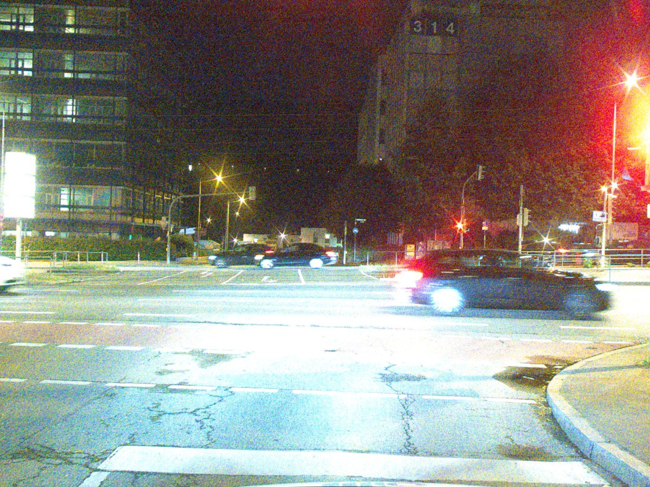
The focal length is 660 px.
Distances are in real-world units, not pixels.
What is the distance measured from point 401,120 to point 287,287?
45396 millimetres

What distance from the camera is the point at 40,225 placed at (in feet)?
195

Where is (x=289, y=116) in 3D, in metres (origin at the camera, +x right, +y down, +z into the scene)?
(-1.47, -5.11, 27.66)

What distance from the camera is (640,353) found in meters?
9.56

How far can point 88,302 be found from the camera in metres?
16.5

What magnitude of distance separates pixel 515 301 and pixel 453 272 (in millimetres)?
1492

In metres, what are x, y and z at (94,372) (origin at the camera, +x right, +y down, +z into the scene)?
(-2.68, 1.43, 7.70)

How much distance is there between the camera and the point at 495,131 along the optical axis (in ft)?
176

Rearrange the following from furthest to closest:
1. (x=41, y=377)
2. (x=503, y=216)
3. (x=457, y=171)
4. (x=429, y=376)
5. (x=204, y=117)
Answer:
(x=503, y=216)
(x=457, y=171)
(x=204, y=117)
(x=429, y=376)
(x=41, y=377)

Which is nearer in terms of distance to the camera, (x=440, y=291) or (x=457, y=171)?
(x=440, y=291)

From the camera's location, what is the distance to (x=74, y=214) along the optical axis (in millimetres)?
59465

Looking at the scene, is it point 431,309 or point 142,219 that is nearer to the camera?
point 431,309

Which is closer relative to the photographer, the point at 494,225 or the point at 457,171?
the point at 457,171

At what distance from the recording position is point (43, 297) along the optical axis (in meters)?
18.3

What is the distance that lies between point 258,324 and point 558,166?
45.0 m

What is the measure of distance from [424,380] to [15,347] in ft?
18.9

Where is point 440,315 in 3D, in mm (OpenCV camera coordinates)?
(2554, 1534, 14502)

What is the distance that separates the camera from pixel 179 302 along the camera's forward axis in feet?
54.5

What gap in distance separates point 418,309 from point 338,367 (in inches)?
256

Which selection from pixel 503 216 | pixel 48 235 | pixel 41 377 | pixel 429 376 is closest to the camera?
pixel 41 377

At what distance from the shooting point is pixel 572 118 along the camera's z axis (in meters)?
50.6

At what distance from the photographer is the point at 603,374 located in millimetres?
8017

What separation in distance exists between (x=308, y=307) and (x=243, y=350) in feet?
20.8
